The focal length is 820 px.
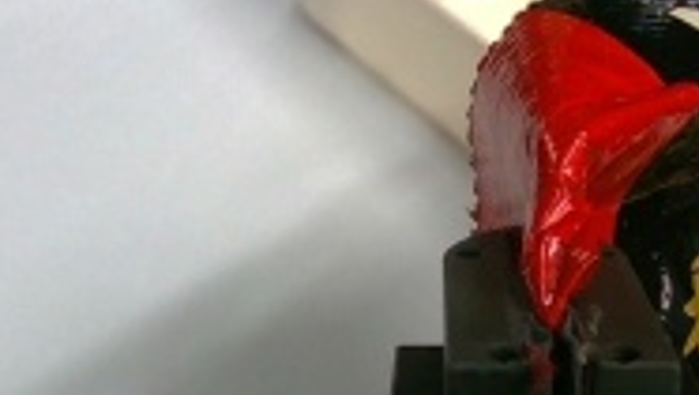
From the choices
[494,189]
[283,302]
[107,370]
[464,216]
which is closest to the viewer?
[494,189]

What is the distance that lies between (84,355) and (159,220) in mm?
48

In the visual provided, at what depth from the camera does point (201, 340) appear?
223 mm

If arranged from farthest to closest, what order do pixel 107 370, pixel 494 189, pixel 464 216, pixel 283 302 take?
pixel 464 216
pixel 283 302
pixel 107 370
pixel 494 189

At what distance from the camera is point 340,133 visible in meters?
0.285

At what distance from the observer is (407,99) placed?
297 mm

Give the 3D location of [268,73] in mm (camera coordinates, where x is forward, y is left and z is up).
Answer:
(296, 27, 43)

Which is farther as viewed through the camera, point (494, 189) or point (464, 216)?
point (464, 216)

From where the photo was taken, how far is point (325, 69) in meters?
0.304

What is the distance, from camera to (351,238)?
25.7 centimetres

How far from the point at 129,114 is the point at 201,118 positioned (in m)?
0.022

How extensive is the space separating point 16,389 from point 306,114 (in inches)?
5.09

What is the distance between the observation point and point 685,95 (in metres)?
0.097

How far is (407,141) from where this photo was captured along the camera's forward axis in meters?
0.289

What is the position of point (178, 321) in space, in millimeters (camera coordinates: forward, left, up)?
(225, 45, -34)

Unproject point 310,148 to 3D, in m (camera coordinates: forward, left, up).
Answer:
(0.277, 0.012, 0.016)

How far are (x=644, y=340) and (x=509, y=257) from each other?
26mm

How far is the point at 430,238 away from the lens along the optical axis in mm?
264

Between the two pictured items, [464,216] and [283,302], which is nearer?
[283,302]

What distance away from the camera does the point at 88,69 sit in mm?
278

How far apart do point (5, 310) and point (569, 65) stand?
169mm

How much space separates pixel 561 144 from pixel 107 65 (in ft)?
0.714

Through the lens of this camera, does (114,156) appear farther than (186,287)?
Yes
